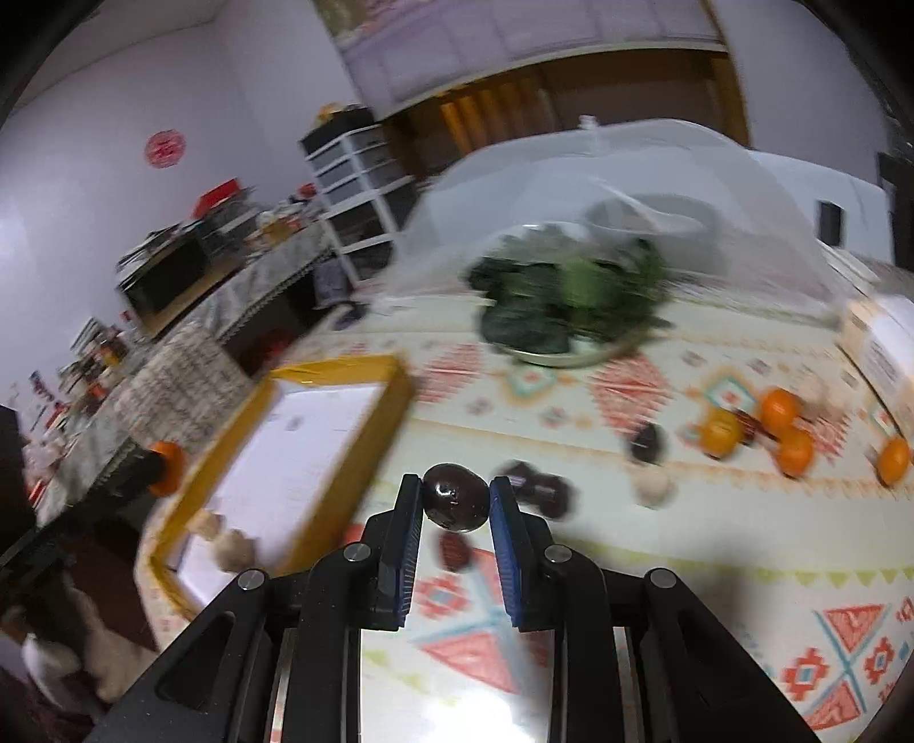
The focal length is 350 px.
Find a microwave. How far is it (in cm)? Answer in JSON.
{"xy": [163, 280], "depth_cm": 96.0}
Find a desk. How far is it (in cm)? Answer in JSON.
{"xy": [713, 571], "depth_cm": 14.3}
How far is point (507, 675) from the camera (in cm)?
14.8
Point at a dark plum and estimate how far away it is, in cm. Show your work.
Position in the image: (455, 505)
Opposite edges: (455, 464), (455, 532)
Span in the image = 532 - 464 = 68 px
Physical span ~ 2.5 cm
Depth = focal length * physical span / span in the image = 350 * 2.5 / 68 = 12.9 cm
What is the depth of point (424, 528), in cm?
24.4
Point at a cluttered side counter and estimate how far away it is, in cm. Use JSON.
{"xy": [228, 268], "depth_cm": 120.2}
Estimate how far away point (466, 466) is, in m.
0.275
